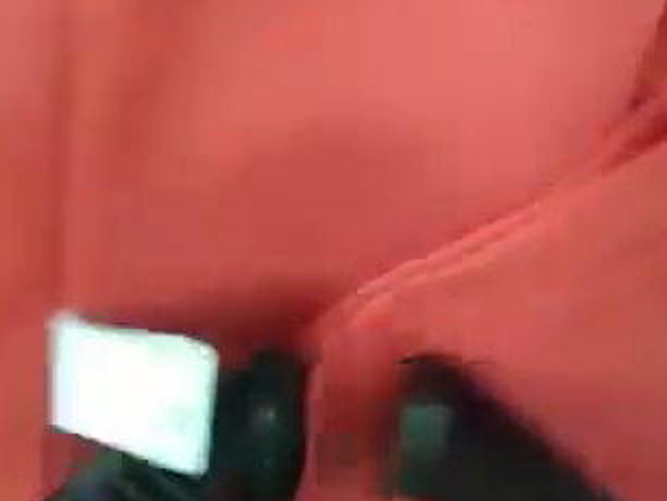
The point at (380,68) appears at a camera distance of 12.6 cm.
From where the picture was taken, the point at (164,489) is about 10.5 cm away.
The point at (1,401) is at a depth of 13.9 cm.
